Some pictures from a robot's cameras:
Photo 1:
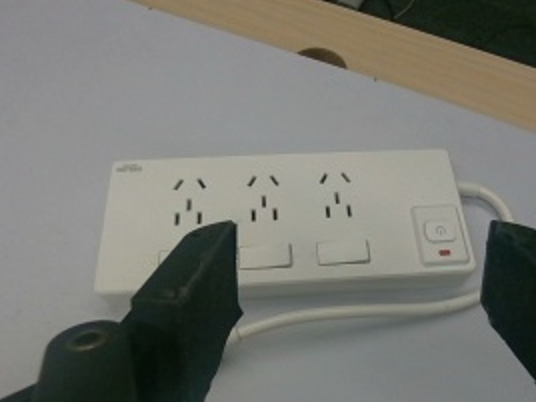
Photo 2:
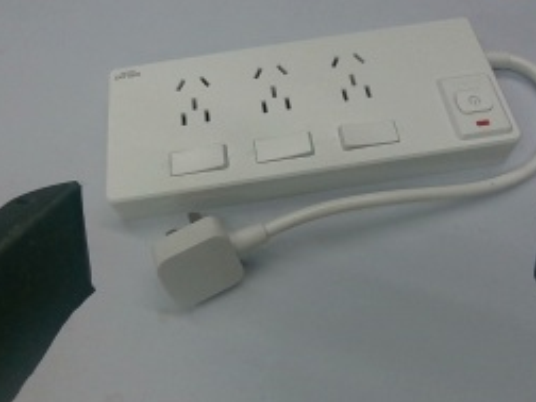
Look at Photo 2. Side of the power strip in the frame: right.
